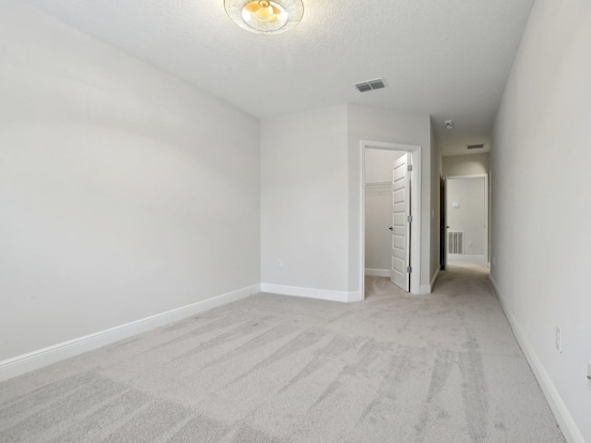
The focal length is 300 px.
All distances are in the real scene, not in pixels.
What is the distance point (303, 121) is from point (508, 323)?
3285mm

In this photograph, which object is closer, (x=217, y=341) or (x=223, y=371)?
(x=223, y=371)

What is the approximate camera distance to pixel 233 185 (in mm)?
3922

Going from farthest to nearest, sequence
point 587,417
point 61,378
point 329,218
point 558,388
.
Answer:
point 329,218
point 61,378
point 558,388
point 587,417

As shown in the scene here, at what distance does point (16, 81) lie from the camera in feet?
6.93

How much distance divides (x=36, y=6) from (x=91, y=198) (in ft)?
4.40

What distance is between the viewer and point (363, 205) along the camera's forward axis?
3846mm

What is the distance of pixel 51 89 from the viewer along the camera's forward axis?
227 cm

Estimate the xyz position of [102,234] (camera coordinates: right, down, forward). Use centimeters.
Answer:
(-156, 11, 255)

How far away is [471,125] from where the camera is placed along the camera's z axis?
4.54 meters

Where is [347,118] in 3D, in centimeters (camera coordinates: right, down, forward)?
(65, -128, 374)

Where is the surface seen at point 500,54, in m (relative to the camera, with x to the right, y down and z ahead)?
(1.80, -1.46, 2.56)

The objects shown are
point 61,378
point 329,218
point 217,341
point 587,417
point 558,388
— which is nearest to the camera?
point 587,417

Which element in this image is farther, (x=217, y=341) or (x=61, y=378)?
(x=217, y=341)

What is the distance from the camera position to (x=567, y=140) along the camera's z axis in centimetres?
139

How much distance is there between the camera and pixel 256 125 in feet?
14.3

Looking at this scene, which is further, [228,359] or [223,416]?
[228,359]

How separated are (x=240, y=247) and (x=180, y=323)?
1.26 meters

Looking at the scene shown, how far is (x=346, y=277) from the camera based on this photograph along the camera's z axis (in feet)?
12.5

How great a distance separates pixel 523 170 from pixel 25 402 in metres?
3.67

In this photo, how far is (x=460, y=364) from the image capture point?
205 centimetres

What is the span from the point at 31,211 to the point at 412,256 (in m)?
3.94

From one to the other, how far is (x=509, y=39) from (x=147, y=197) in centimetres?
336
